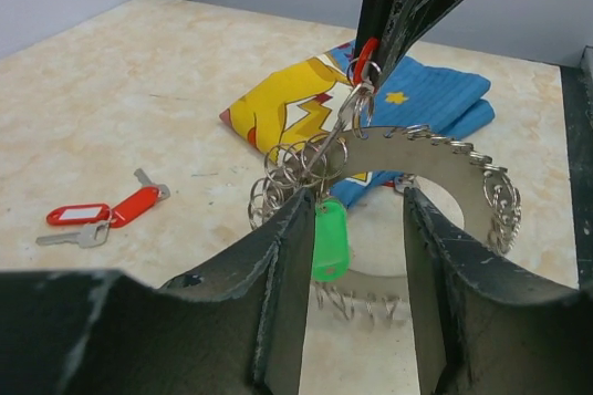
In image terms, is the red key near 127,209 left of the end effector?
yes
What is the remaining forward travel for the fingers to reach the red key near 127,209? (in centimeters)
The remaining forward travel before the fingers are even with the red key near 127,209 is 10.6 centimeters.
